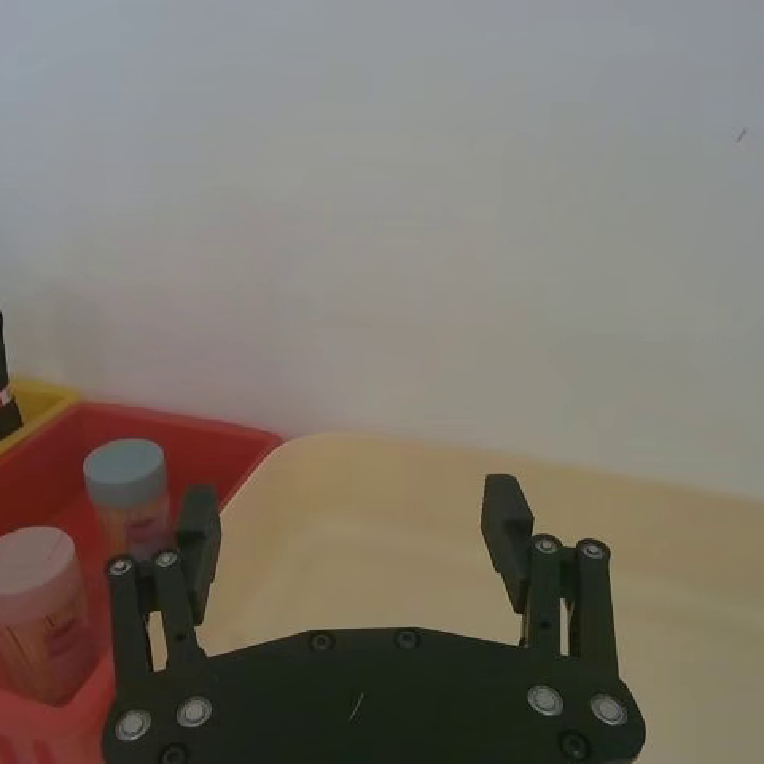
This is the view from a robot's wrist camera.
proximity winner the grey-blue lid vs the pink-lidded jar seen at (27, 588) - The pink-lidded jar.
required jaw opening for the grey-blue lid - 4.8 centimetres.
